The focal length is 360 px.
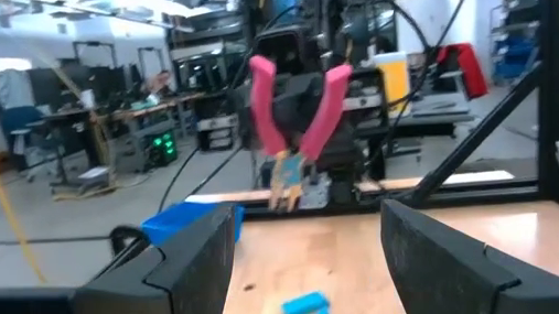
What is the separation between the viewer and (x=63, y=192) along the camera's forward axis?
4111 mm

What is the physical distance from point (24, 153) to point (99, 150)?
1.669 meters

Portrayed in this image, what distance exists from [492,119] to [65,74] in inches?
175.52

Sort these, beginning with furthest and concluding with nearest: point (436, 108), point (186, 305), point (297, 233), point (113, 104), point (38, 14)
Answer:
point (38, 14)
point (113, 104)
point (436, 108)
point (297, 233)
point (186, 305)

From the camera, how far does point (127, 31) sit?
203.58 inches

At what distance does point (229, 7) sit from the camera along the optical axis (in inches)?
206.47

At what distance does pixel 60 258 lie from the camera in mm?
2548

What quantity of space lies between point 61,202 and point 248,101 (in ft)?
14.329

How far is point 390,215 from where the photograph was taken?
0.098 meters

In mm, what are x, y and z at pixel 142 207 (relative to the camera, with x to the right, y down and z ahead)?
(-1293, 478, 3354)

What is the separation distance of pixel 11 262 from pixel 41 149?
302.0 centimetres

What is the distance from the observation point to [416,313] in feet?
0.282

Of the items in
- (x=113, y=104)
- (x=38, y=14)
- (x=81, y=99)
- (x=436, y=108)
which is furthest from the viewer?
(x=38, y=14)

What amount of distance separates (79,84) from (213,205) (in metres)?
4.160

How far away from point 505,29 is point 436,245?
20.422 feet

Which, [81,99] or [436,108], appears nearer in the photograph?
[436,108]

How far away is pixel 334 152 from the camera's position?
2.130 ft

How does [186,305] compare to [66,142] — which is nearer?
[186,305]

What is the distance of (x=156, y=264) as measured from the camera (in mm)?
66

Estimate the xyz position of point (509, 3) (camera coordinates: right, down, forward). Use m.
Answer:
(3.205, -2.135, 4.940)

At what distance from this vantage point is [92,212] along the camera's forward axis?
11.252 feet

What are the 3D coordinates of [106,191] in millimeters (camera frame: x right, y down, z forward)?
(-1975, 389, 4028)

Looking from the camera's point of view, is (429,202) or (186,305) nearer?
(186,305)
